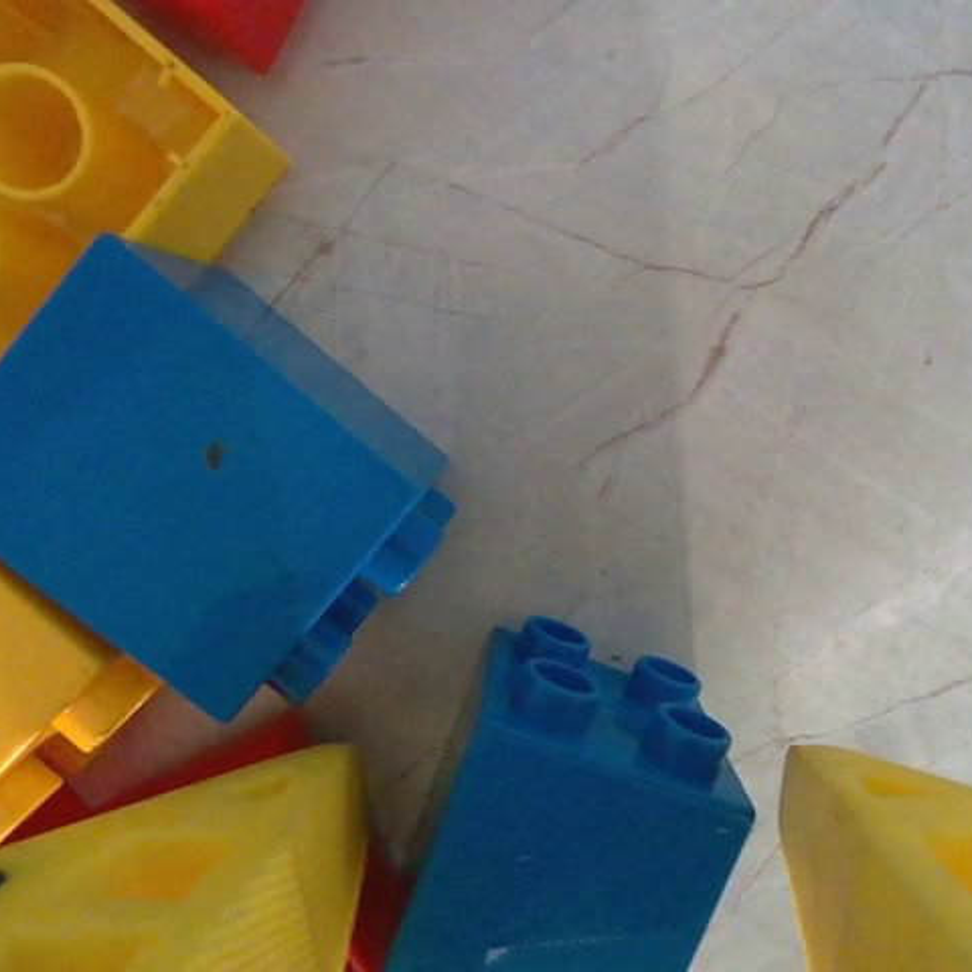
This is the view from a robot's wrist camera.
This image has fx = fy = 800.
Prompt: Direction check: does moving the upright blue lego at (580, 851) to the larger blue lego at (175, 487) mean going left or right in the image?
Response: left

Prompt: With the larger blue lego at (175, 487) as the fixed target, is the upright blue lego at (580, 851) moved down or up in the image?
Response: up

